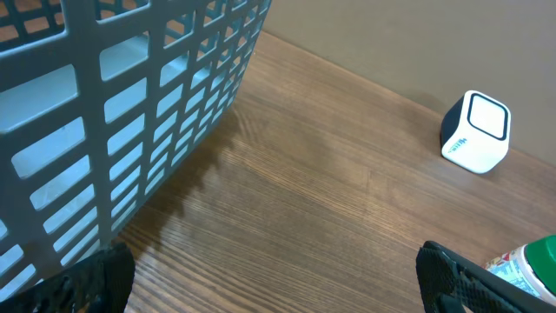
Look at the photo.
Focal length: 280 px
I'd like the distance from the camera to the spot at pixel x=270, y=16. 59.8 cm
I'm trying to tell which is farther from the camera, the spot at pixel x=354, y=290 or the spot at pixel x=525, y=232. the spot at pixel x=525, y=232
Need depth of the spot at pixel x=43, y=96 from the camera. 29.8 cm
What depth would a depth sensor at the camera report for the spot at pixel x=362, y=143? 45.3 cm
